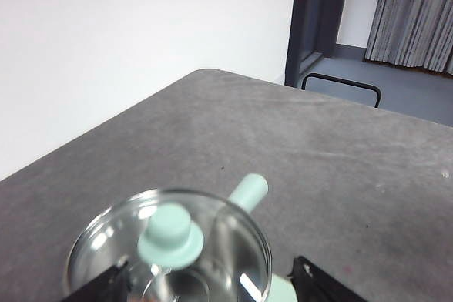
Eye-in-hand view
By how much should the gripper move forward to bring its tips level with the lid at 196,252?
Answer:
11.9 cm
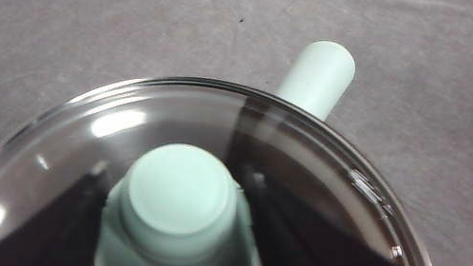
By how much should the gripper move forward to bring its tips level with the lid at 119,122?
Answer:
6.7 cm
